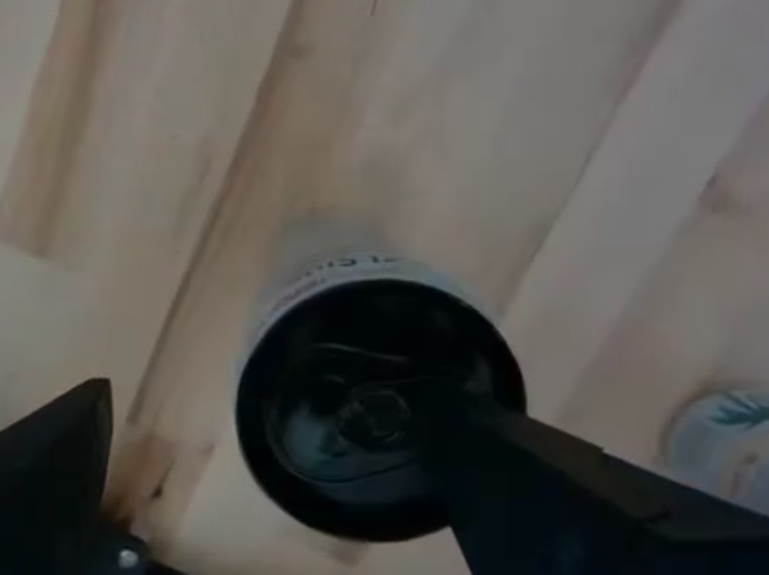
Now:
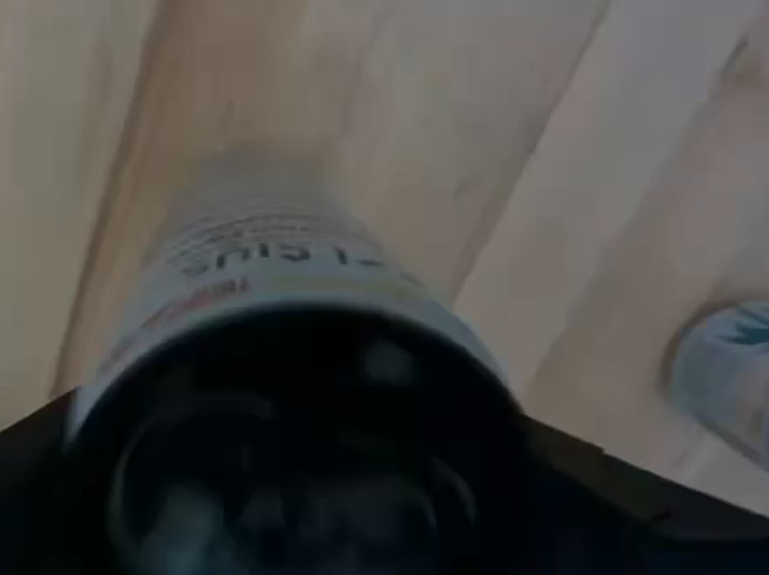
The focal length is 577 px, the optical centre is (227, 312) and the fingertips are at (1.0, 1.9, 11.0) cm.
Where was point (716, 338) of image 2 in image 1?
[706, 418]
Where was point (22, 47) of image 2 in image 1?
[146, 139]
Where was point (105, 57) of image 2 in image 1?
[206, 147]
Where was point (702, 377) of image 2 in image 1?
[690, 450]
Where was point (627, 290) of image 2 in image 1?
[627, 369]
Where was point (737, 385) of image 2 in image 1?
[720, 457]
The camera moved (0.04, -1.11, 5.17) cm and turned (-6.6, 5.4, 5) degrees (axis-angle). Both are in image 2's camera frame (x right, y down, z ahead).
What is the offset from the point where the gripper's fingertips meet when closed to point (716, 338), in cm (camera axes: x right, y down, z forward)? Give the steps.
Match in image 1: (706, 418)
Lens distortion: small
With the camera's turn undone = (706, 418) rotated by (6.6, -5.4, -5) degrees = (620, 309)
Shift in x = 620 - 716 = -96 px
Pixels from centre = 620 - 227 = 393 px
Depth = (focal length * move right - pixels from centre * move ahead) / shift = (577 * 0.04 - 393 * 5.17) / (-96) = (23.08 - 2031.81) / (-96) = -2008.73 / (-96) = 20.9 cm
Right of the camera: about 18.0 cm
Down from the camera: about 0.9 cm
From the fingertips = (right, down, depth) - fingertips = (18.0, 0.9, 20.9) - (1.0, 1.9, 11.0) = (17.0, -1.0, 9.9) cm
Between the fingers? no
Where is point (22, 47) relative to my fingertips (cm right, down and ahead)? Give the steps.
Match in image 1: (146, 139)
Lens distortion: small
With the camera's turn undone = (146, 139) rotated by (6.6, -5.4, -5) degrees = (66, 70)
Shift in x = 66 - 22 = 44 px
Pixels from centre = 66 - 227 = -161 px
Depth = (focal length * move right - pixels from centre * move ahead) / shift = (577 * 0.04 - (-161) * 5.17) / 44 = (23.08 - (-832.37)) / 44 = 855.45 / 44 = 19.4 cm
Right of the camera = (x - centre x) * depth / focal length = (22 - 227) * 19.4 / 577 = -6.9 cm
Down from the camera = (y - centre y) * depth / focal length = (47 - 312) * 19.4 / 577 = -8.9 cm
From the fingertips = (right, down, depth) - fingertips = (-6.9, -8.9, 19.4) - (1.0, 1.9, 11.0) = (-7.9, -10.8, 8.4) cm
Between the fingers? no
